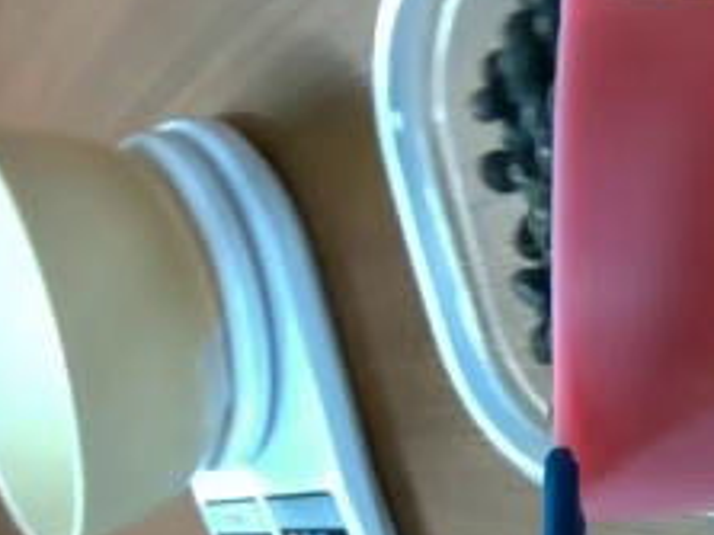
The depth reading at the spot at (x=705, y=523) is 26 cm.
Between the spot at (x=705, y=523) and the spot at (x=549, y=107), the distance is 13 cm.
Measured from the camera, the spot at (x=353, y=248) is 39 cm away.
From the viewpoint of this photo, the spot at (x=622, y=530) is 29 cm away.
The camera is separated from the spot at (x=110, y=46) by 56 cm.
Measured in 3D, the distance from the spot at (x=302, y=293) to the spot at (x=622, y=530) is 16 cm.
